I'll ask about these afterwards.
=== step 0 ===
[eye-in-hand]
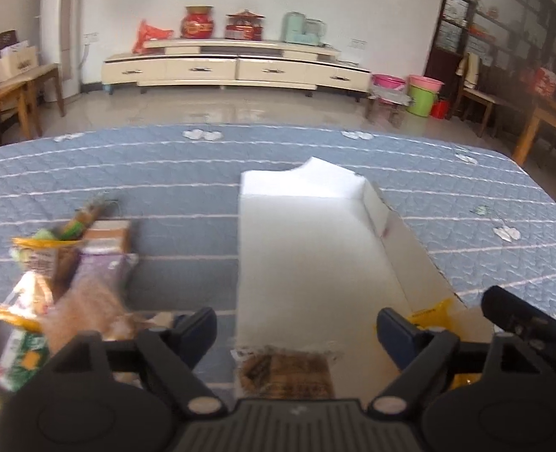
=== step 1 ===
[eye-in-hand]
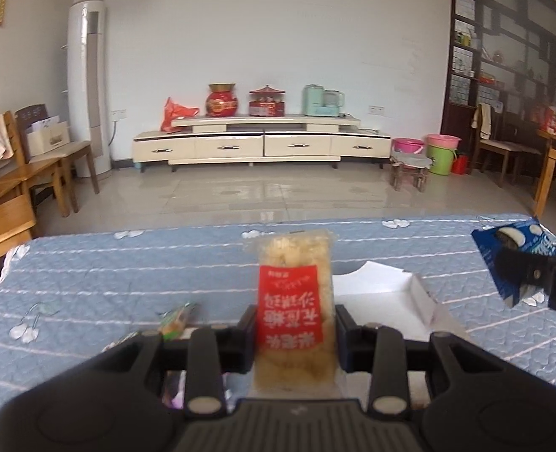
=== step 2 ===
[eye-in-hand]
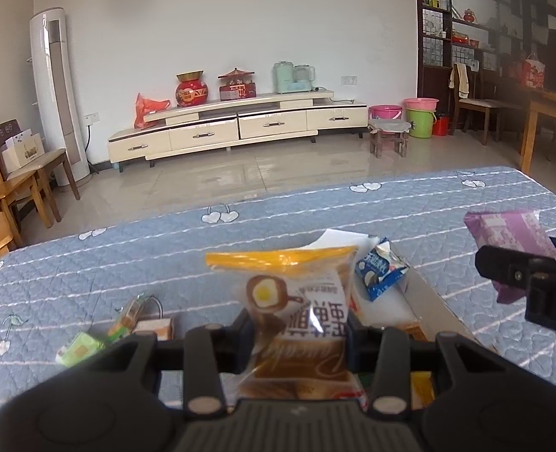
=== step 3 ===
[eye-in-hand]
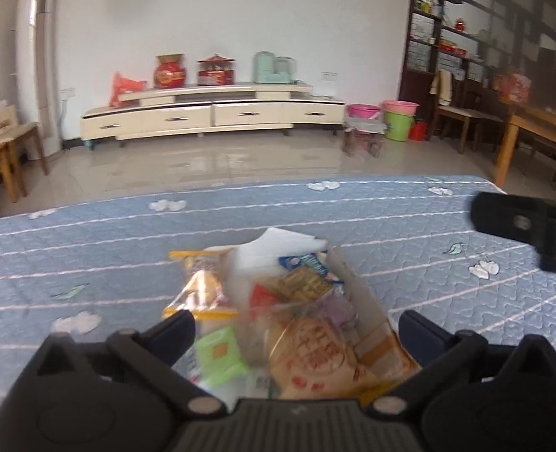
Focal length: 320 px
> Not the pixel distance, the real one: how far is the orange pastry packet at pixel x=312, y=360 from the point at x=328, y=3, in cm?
~290.6 cm
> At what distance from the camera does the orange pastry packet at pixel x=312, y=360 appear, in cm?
Depth: 22.2 cm.
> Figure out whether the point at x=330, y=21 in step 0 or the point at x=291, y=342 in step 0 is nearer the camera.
The point at x=291, y=342 in step 0 is closest.
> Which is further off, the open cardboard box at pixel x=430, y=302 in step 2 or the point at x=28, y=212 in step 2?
The point at x=28, y=212 in step 2 is more distant.
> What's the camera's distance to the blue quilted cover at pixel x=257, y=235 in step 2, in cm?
49.6 cm.
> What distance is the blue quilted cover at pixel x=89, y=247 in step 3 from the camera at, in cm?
I'd estimate 41.6 cm.
